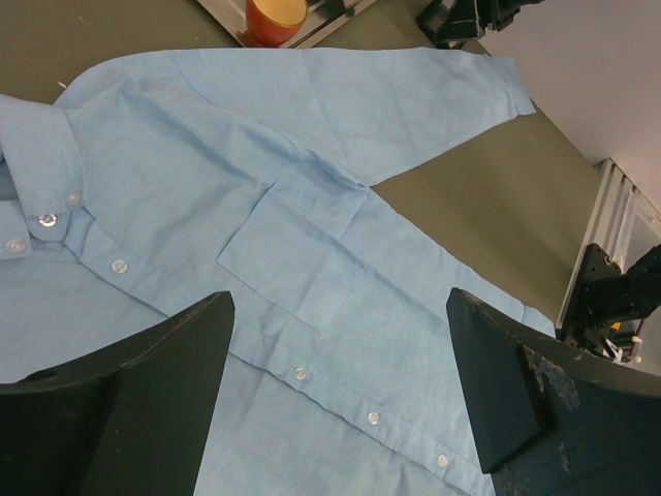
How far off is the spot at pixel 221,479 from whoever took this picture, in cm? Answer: Approximately 31.0 cm.
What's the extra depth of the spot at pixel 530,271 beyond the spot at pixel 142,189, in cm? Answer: Something like 20.2 cm.
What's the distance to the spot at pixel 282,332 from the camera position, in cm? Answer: 36.8 cm, roughly.
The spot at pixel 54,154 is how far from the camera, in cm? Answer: I'd estimate 29.5 cm.
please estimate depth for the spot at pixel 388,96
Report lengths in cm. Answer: Approximately 52.3 cm.
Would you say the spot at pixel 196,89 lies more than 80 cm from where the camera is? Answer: No.
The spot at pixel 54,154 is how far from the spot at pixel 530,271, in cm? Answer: Just about 54.8 cm.
